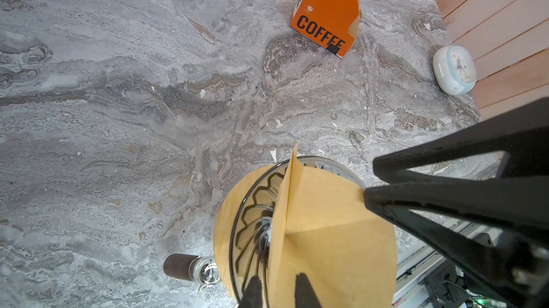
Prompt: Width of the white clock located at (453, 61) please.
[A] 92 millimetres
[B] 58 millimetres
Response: A

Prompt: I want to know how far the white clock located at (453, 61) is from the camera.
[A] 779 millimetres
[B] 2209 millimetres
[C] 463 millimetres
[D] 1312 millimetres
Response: C

